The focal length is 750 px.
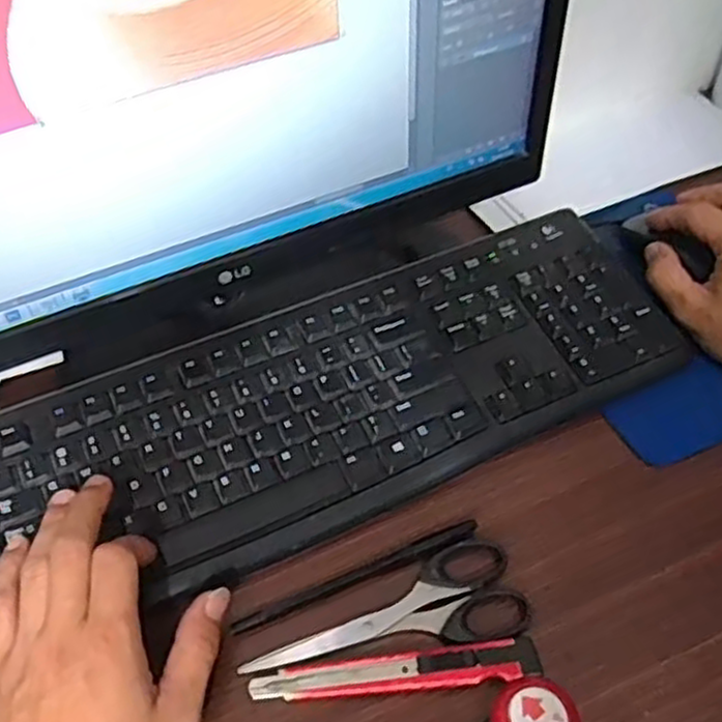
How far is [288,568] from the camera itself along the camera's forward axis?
41.7 centimetres

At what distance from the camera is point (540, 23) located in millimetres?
437

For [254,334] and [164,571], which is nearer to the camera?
[164,571]

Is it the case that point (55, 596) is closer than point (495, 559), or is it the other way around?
point (55, 596)

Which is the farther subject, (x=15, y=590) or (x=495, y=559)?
(x=495, y=559)

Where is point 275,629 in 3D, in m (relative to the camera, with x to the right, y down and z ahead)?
(-0.046, 0.145, 0.399)

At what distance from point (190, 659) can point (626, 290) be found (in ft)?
1.22

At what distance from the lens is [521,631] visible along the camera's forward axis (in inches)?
15.42

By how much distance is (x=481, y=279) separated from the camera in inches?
20.66

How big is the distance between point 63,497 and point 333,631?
0.523 feet

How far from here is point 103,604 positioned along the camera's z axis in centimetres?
34.1

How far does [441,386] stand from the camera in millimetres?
473

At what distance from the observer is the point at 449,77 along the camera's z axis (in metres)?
0.43

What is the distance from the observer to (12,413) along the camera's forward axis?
456 millimetres

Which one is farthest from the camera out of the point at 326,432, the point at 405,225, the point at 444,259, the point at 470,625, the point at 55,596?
the point at 405,225

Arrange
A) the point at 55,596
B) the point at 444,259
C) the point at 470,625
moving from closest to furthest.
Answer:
1. the point at 55,596
2. the point at 470,625
3. the point at 444,259

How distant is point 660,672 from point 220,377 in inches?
11.86

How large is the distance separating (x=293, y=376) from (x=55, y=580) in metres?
0.19

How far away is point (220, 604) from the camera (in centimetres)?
37.5

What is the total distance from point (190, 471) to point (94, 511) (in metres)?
0.07

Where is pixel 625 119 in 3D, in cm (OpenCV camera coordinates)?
(24.1, -22.0, 71.1)

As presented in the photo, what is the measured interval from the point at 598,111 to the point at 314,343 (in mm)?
397

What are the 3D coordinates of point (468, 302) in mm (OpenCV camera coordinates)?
(72, -38, 512)
